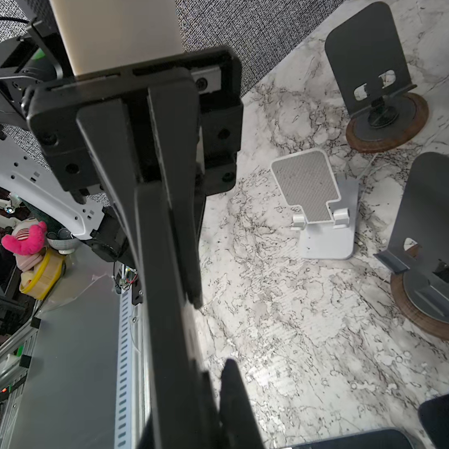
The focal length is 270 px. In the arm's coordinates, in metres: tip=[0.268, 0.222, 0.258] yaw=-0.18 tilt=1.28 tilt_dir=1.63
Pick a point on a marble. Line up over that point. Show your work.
Marble: pixel (341, 369)
Where the gripper would land: (360, 441)
Error right in the picture ≈ 0.002 m
Error up in the picture ≈ 0.055 m
Picture right, in the arm's axes = (cos(yaw), sin(yaw)) = (cos(-0.18), sin(-0.18)) = (0.984, -0.179)
Picture up, in the arm's axes = (-sin(yaw), cos(yaw)) = (0.179, 0.984)
Move = error right × picture right + error up × picture up = 0.002 × (0.984, -0.179) + 0.055 × (0.179, 0.984) = (0.012, 0.054) m
Goal = tip + move = (0.268, 0.222) + (0.012, 0.054) = (0.280, 0.276) m
Distance to move = √(0.012² + 0.054²) = 0.055 m
Lined up before moving (within 0.02 m)? 0.055 ≥ 0.02, so no
